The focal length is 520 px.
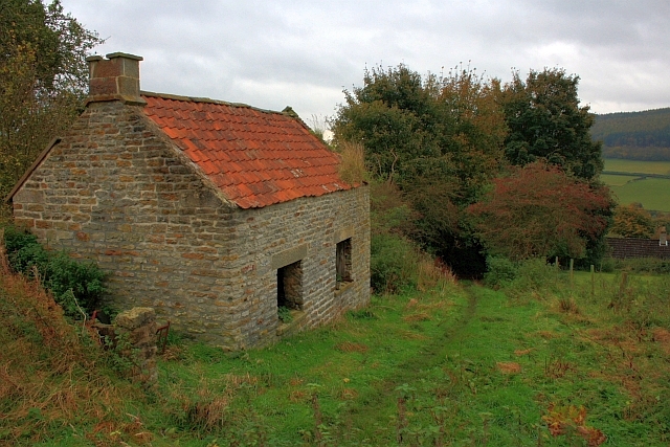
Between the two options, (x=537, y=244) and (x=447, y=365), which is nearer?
(x=447, y=365)

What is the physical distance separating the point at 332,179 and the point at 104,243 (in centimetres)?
503

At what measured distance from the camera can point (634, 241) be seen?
130 ft

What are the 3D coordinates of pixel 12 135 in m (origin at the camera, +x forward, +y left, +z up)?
(13.04, 8.03, 2.19)

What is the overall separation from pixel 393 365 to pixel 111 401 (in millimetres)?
4798

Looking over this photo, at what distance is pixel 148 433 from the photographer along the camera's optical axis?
507cm

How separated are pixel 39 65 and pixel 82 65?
5.01ft

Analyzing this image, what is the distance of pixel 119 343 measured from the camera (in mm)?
6000

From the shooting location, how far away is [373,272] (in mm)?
15680

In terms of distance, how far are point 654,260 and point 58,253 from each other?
34.1 m

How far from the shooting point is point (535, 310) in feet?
44.7

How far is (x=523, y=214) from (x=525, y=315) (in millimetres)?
8387

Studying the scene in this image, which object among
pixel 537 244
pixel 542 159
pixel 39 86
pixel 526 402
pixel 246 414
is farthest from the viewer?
pixel 542 159

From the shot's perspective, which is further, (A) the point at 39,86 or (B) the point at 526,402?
(A) the point at 39,86

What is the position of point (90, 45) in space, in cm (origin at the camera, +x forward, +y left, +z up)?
(1881, 877, 638)

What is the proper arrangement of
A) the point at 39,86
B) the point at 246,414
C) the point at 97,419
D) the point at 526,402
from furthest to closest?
the point at 39,86, the point at 526,402, the point at 246,414, the point at 97,419

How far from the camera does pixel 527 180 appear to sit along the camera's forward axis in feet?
67.1

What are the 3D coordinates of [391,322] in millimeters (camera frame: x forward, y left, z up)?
(12078, -1289, -2290)

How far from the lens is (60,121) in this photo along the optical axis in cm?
1362

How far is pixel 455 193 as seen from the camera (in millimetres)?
25562

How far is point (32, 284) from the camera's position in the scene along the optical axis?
24.3 feet

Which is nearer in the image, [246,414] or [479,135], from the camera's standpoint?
[246,414]

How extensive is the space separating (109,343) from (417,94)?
69.9ft
